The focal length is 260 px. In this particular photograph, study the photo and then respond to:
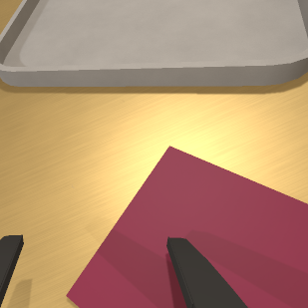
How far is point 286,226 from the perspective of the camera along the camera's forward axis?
14.9 centimetres

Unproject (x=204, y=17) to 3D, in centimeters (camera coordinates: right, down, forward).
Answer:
(4.0, -12.1, 25.7)

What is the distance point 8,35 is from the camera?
24.9 cm

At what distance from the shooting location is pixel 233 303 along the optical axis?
10.4 cm

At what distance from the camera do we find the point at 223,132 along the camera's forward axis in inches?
7.40

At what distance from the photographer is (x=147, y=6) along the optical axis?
27.6 centimetres

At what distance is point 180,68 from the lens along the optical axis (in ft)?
0.657

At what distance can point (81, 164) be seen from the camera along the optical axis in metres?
0.176

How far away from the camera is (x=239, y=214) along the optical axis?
0.152 metres

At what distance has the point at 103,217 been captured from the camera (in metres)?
0.154
